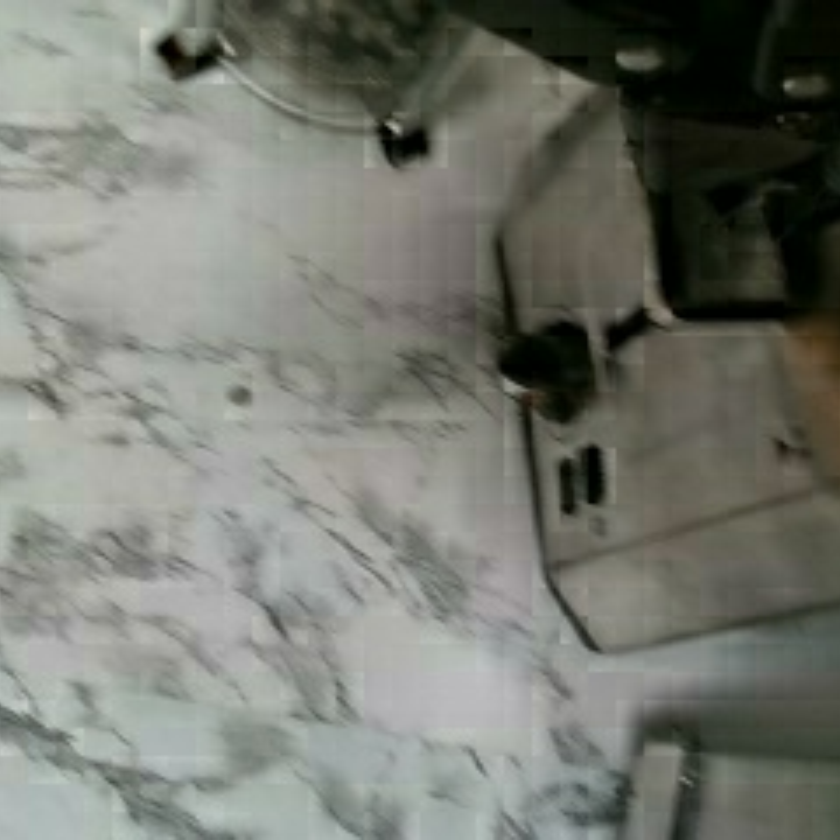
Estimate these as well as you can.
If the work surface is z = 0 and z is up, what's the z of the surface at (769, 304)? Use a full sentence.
Relative to the work surface, the height of the surface at (769, 304) is 15.5 cm.
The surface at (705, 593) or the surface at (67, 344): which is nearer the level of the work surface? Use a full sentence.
Of the surface at (705, 593) and the surface at (67, 344), the surface at (67, 344) is lower.
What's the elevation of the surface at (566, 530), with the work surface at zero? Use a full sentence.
Relative to the work surface, the height of the surface at (566, 530) is 4.4 cm.
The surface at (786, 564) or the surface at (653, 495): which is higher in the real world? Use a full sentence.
Of the surface at (786, 564) and the surface at (653, 495), the surface at (786, 564) is higher.
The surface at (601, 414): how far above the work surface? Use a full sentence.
The surface at (601, 414) is 7.2 cm above the work surface.
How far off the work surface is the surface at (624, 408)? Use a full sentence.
The surface at (624, 408) is 8.4 cm above the work surface.
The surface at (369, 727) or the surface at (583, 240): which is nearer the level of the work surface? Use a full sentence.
Of the surface at (369, 727) and the surface at (583, 240), the surface at (369, 727) is lower.
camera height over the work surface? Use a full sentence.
The lens's height over the work surface is 31.6 cm.
